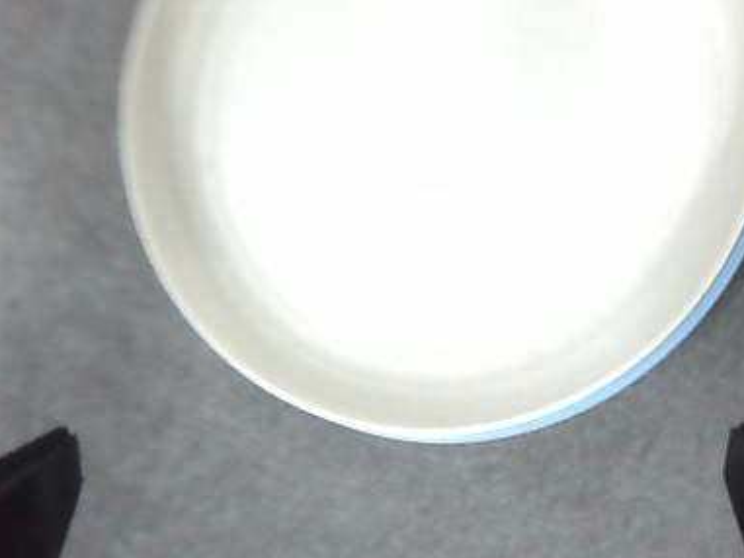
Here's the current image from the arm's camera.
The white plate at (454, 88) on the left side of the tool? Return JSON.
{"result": false}
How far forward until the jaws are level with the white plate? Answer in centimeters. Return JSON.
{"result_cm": 19.1}
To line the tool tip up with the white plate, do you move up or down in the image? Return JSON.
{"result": "up"}
